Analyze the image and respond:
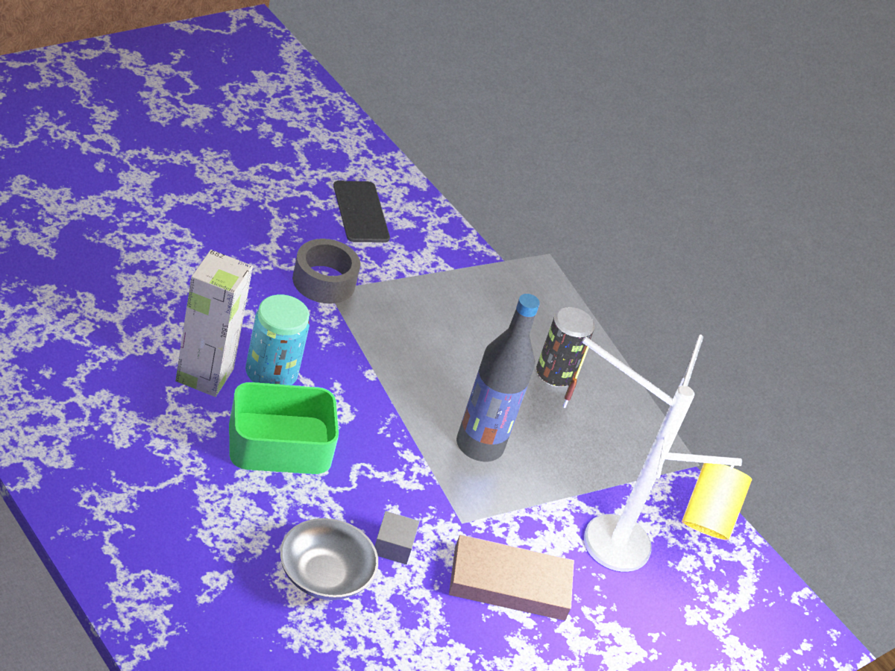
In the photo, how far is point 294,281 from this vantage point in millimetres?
2718

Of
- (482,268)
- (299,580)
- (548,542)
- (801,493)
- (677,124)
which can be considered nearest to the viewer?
(299,580)

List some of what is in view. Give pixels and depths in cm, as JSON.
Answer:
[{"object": "box", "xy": [212, 322], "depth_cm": 240.9}]

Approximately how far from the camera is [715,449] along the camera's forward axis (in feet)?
12.771

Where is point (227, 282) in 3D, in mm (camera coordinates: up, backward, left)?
(76, -2373, 313)

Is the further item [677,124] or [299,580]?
[677,124]

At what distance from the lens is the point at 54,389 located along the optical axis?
244.7 cm

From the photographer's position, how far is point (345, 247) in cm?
274.0

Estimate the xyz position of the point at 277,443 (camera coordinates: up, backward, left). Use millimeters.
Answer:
(-154, -2383, 242)

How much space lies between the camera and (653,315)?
165.02 inches

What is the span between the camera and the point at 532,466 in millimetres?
2545

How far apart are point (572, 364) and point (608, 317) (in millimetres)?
1517

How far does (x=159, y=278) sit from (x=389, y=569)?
25.52 inches

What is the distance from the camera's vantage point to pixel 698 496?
2.312 m

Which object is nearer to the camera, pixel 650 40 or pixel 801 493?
pixel 801 493

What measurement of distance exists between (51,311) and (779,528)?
1863mm

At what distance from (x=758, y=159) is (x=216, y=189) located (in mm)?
2343

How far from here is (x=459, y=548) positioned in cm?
235.8
